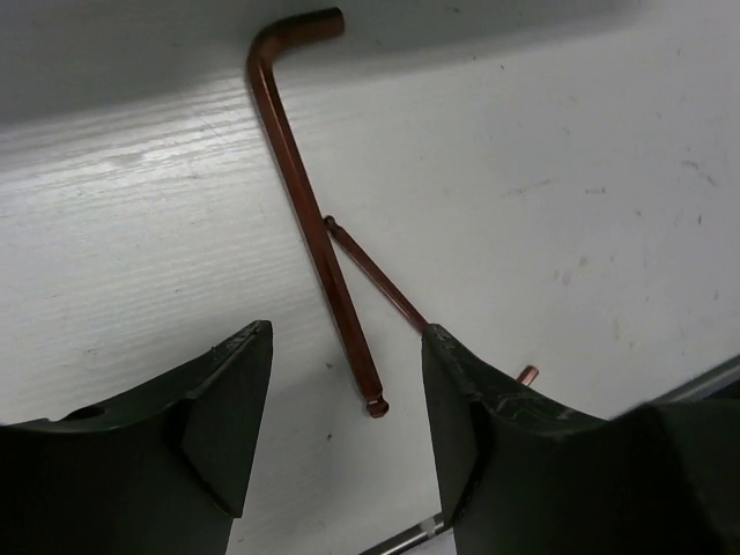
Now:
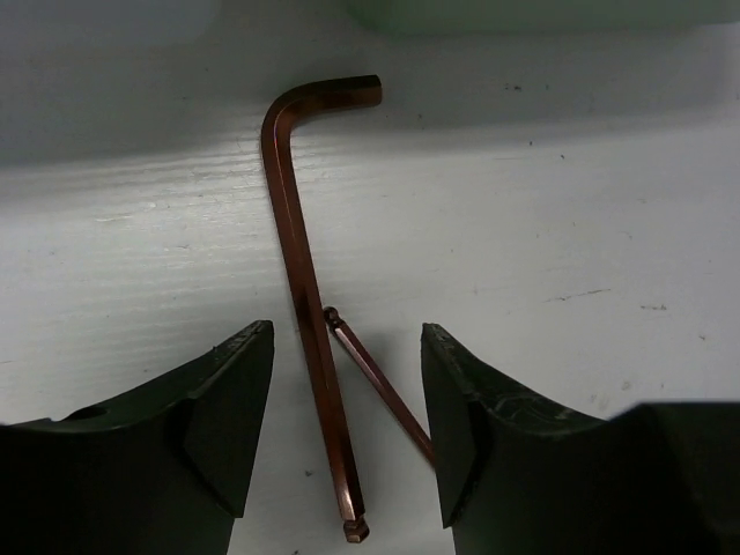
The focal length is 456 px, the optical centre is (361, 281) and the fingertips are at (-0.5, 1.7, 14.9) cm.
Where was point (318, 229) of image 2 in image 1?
[307, 150]
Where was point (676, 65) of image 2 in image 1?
out of view
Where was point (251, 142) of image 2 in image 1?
[238, 79]
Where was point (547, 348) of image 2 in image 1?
[512, 235]
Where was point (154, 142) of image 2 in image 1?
[154, 86]
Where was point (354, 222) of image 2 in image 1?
[337, 141]
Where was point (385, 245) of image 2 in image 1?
[365, 159]
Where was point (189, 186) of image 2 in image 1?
[190, 123]
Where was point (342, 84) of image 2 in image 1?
[309, 19]
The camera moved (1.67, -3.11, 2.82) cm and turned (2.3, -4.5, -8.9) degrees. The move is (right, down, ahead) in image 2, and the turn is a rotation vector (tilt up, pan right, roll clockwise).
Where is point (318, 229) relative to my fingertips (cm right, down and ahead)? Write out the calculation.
In image 1: (307, 150)
Lens distortion: small
Corrected for the turn = (307, 150) rotated by (-2.3, 4.5, 8.9) degrees = (362, 166)
Parallax in y = 166 - 229 = -63 px
Pixels from centre = 166 - 281 = -115 px
Depth = (focal length * move down - pixels from centre * move ahead) / parallax = (456 * (-3.11) - (-115) * 2.82) / (-63) = (-1418.16 - (-324.3)) / (-63) = -1093.86 / (-63) = 17.4 cm
Right of the camera = (x - centre x) * depth / focal length = (318 - 361) * 17.4 / 456 = -1.6 cm
Down from the camera = (y - centre y) * depth / focal length = (229 - 281) * 17.4 / 456 = -2.0 cm
From the fingertips = (right, down, depth) - fingertips = (-1.6, -2.0, 17.4) - (-0.5, 1.7, 14.9) = (-1.1, -3.7, 2.5) cm
Between the fingers? no
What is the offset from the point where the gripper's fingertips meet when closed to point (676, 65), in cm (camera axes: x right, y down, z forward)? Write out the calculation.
In image 1: out of view, so can't triangulate
Depth by eye ≈ 20.5 cm
Right of the camera ≈ 14.4 cm
Down from the camera ≈ -9.9 cm
From the fingertips = (right, down, depth) - fingertips = (14.4, -9.9, 20.5) - (-0.5, 1.7, 14.9) = (14.9, -11.6, 5.6) cm
Between the fingers? no
